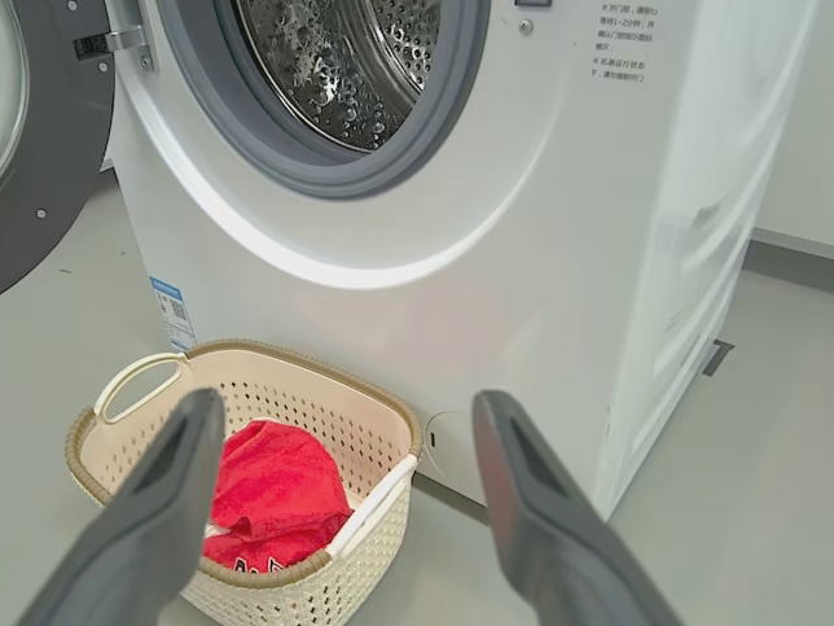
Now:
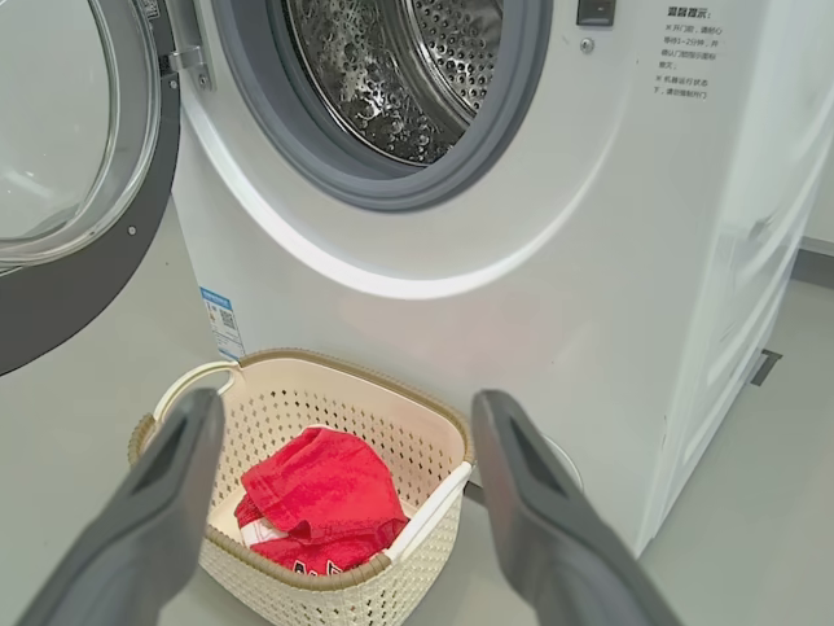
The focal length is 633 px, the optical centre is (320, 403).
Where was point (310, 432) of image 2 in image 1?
[254, 425]
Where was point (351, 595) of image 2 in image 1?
[291, 592]
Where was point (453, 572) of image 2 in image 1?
[402, 566]
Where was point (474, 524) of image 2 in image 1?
[429, 517]
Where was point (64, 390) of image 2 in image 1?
[11, 383]
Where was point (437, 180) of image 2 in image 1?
[381, 166]
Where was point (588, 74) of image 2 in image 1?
[527, 56]
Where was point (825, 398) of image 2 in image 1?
[774, 389]
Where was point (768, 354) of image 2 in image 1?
[720, 344]
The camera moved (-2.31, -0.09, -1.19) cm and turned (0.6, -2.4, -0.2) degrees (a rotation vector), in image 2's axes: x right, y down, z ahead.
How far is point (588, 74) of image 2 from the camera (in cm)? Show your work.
Match in image 1: (527, 56)
Lens distortion: small
Corrected for the turn = (527, 56) rotated by (-0.6, 2.4, 0.2) degrees = (557, 60)
Disparity in x = 557 − 588 = -31 px
Pixels from centre = 557 − 320 = 237 px
Depth = (focal length × move right − pixels from centre × move ahead) ÷ disparity = (633 × (-2.31) − 237 × (-1.19)) ÷ (-31) = (-1462.23 − (-282.03)) ÷ (-31) = -1180.2 ÷ (-31) = 38.1 cm
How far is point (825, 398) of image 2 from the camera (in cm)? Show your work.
Match in image 1: (774, 389)
Lens distortion: too large to triangulate
Estimated depth ≈ 71.3 cm
